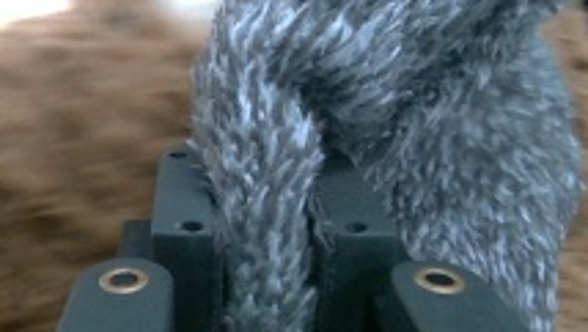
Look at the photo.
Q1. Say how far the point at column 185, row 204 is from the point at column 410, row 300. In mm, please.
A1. The real-world distance between the point at column 185, row 204 and the point at column 410, row 300 is approximately 36 millimetres.

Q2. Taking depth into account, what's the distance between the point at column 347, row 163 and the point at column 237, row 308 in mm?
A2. The distance separating the point at column 347, row 163 and the point at column 237, row 308 is roughly 34 millimetres.

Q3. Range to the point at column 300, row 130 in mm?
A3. The point at column 300, row 130 sits 95 millimetres from the camera.

